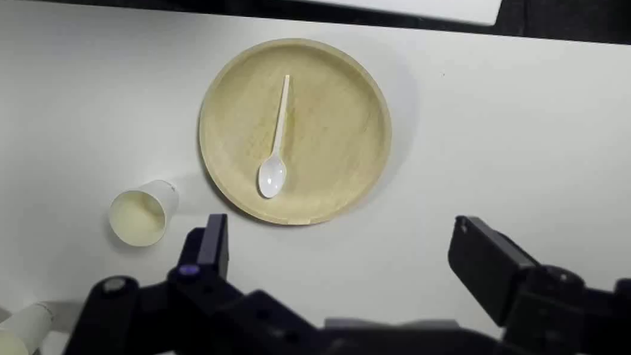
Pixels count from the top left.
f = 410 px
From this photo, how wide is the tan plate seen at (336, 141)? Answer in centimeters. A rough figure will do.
roughly 24 centimeters
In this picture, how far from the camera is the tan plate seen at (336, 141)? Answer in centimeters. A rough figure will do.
roughly 55 centimeters
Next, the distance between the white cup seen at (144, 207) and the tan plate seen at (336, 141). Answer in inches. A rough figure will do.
roughly 11 inches
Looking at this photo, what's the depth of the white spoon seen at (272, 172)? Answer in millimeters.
roughly 561 millimeters
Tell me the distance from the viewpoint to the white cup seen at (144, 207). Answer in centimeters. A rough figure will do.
roughly 60 centimeters
